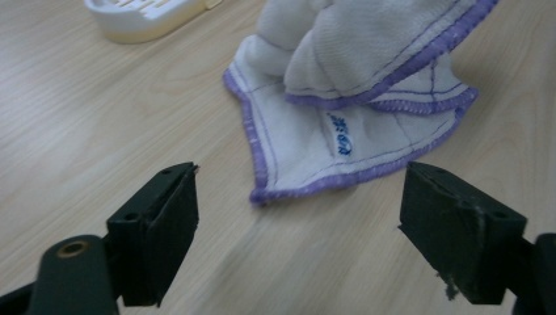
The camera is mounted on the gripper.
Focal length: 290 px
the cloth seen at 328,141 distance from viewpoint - 15.3 cm
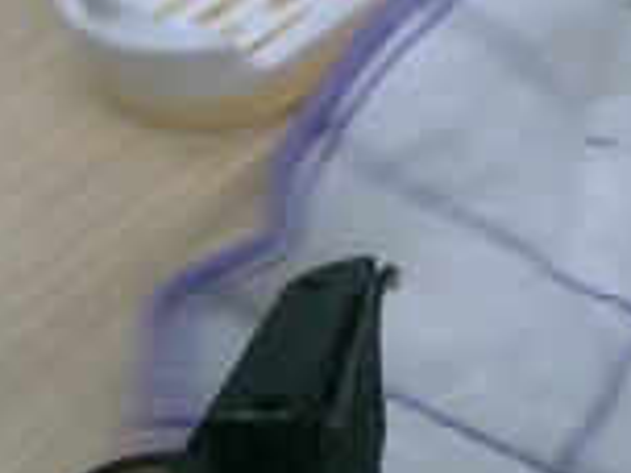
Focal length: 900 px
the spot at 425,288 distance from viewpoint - 19.0 cm
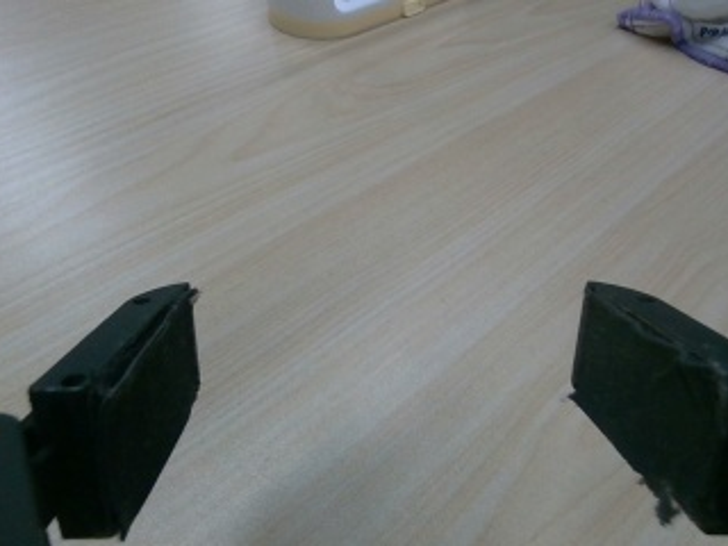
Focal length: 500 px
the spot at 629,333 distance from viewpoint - 8.1 cm
